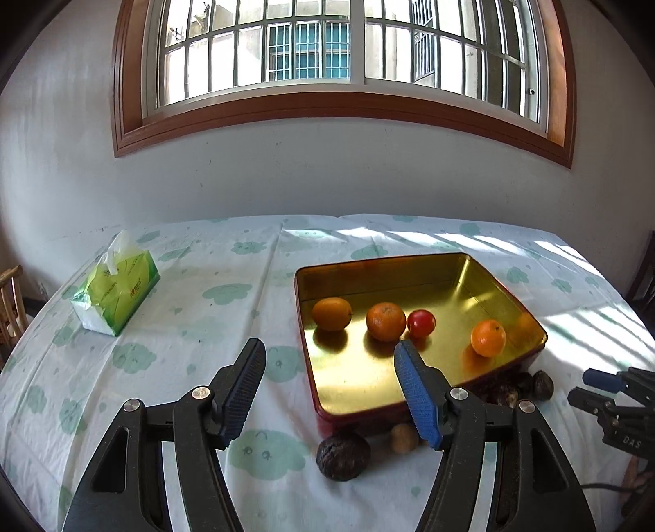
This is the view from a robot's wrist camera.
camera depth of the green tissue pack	24cm.
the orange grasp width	4cm.
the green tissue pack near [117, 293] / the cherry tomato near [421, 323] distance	37cm.
